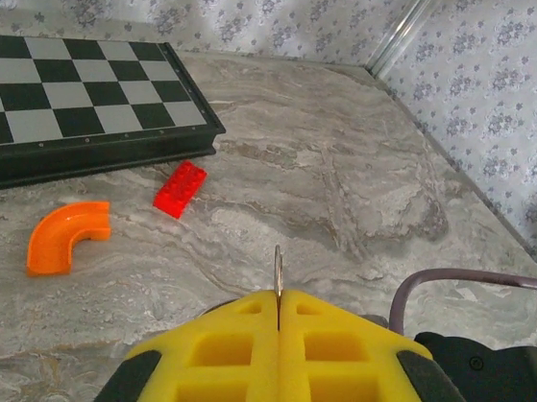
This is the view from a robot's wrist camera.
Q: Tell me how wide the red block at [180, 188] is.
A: 3.4cm.
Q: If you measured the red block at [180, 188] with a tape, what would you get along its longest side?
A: 6.3cm.
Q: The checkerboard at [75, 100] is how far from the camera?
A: 39.4cm.
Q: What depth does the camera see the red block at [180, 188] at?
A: 40.3cm.
